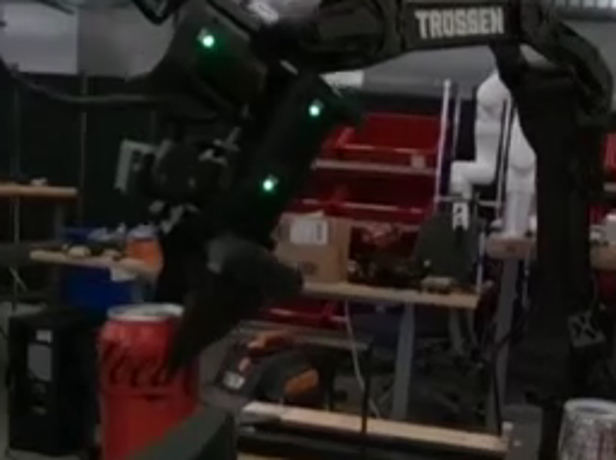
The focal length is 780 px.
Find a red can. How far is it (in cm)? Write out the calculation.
Position in the image: (145, 394)
Edge pixels: (102, 385), (198, 382)
Size in pixels = √((198 - 102)² + (385 - 382)²) = 96 px
True size ≈ 6.2 cm
Depth = focal length · true size / size in pixels = 780 · 6.2 / 96 = 50.4 cm
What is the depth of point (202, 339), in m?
0.511
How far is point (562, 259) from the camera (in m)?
0.715
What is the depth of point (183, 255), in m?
0.520
